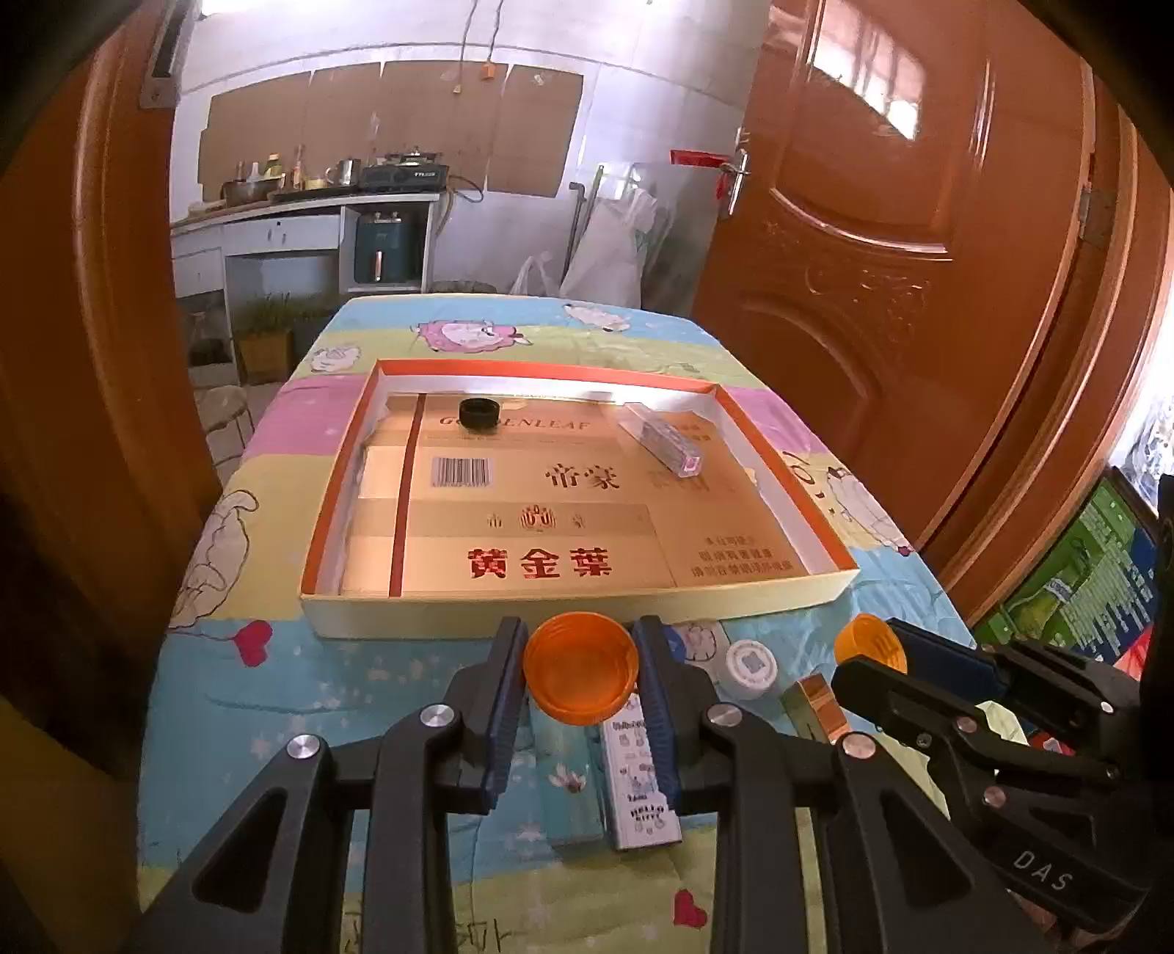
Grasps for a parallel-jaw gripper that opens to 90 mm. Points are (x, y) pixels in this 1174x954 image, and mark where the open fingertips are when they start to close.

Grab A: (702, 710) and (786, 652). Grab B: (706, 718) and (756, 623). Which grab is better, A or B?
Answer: A

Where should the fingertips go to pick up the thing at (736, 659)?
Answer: [[710, 708], [774, 644]]

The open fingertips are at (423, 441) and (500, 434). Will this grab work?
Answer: No

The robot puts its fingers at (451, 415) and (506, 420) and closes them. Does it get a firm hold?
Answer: Yes

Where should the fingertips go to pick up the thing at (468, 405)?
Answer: [[446, 416], [511, 419]]

